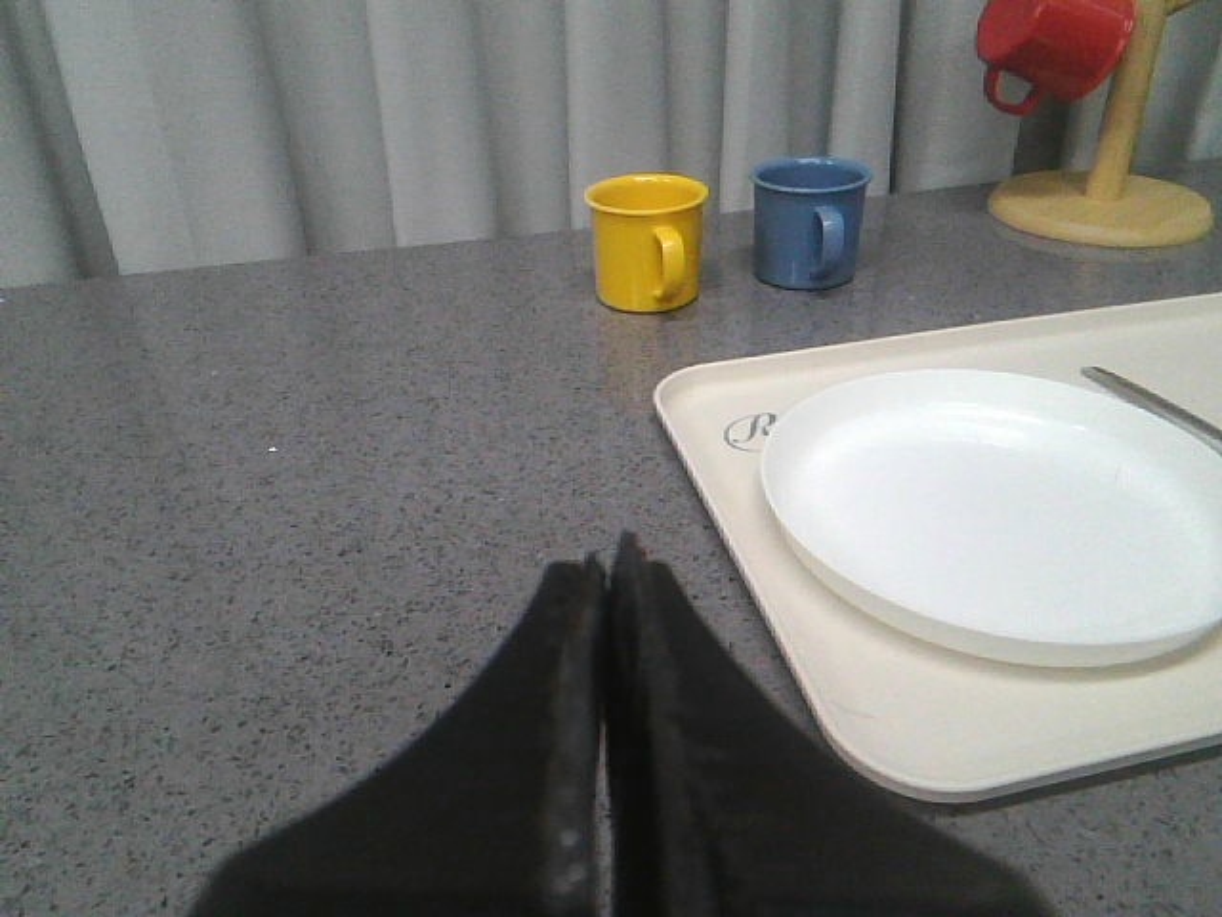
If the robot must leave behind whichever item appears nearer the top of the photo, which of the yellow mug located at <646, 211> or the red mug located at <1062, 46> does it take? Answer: the yellow mug
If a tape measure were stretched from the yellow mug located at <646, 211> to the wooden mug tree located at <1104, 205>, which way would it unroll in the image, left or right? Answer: right
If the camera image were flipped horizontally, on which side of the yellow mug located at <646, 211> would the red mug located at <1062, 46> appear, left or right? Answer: left
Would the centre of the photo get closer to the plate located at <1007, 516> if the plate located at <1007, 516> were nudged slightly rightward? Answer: no
